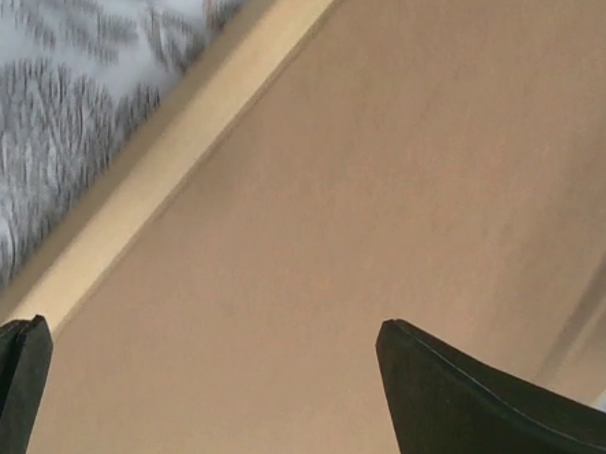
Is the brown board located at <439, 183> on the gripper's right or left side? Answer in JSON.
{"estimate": "right"}
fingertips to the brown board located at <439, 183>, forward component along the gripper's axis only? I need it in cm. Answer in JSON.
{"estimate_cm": 9.4}
